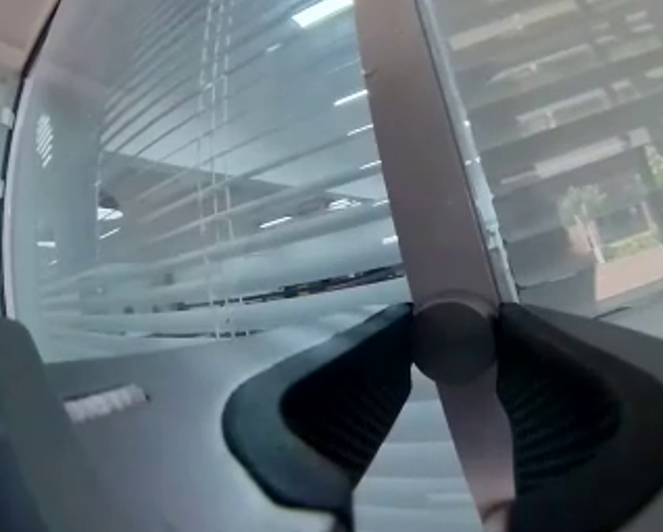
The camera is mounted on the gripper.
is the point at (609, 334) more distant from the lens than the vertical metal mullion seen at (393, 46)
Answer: no
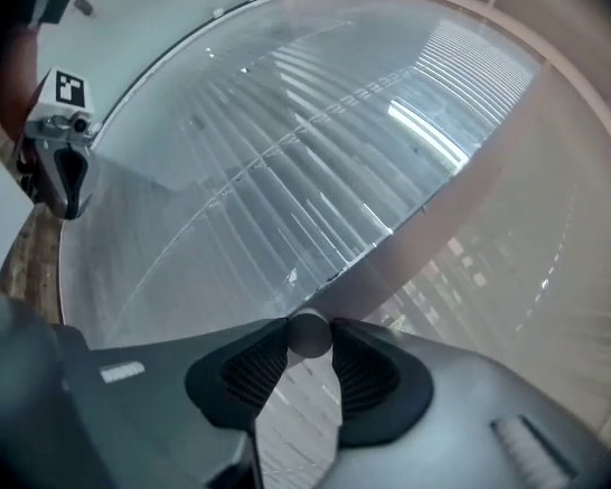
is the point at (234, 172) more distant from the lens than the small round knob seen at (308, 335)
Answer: yes
